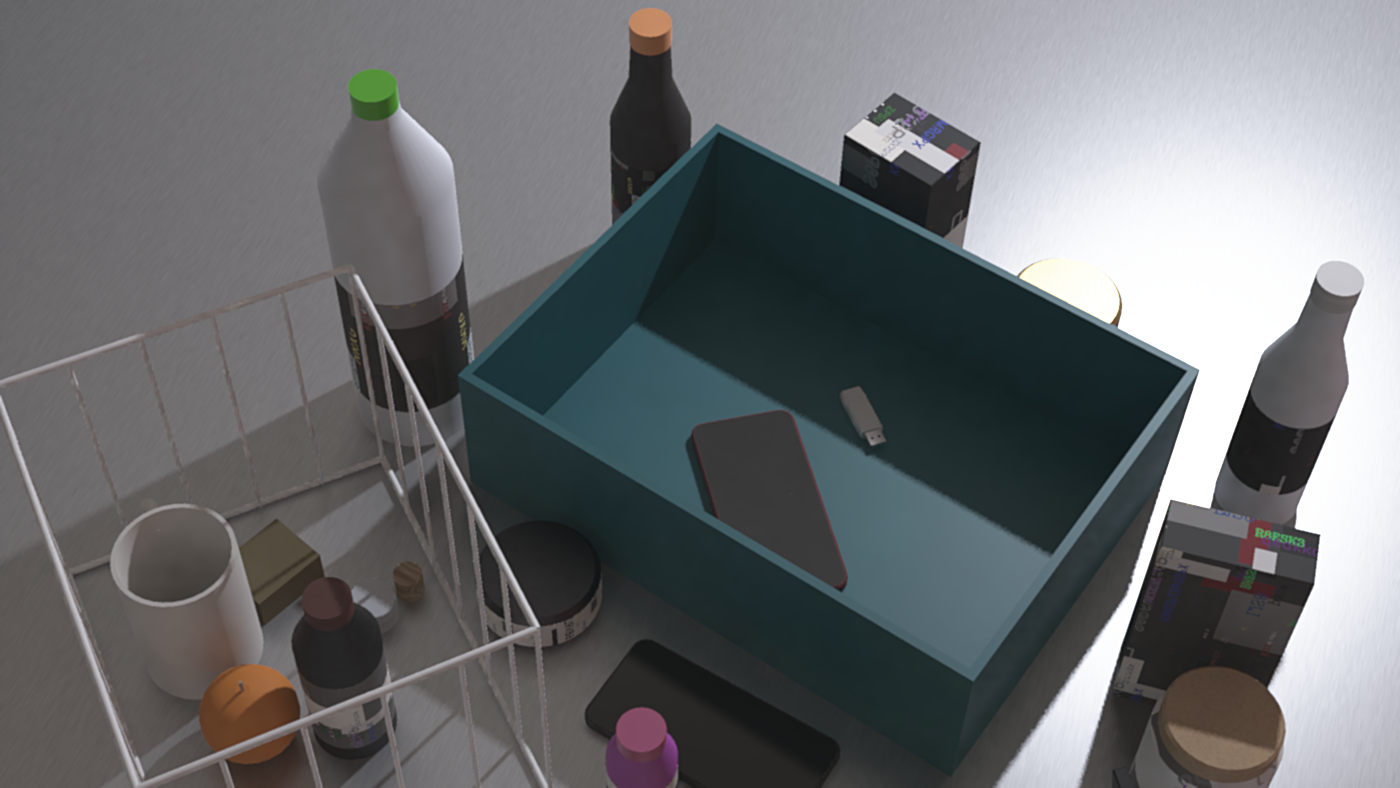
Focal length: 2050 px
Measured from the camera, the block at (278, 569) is 1.38 m away.
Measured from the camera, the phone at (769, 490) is 1.45 m away.
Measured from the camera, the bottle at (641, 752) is 1.22 m away.
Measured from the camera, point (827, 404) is 1.51 m away.
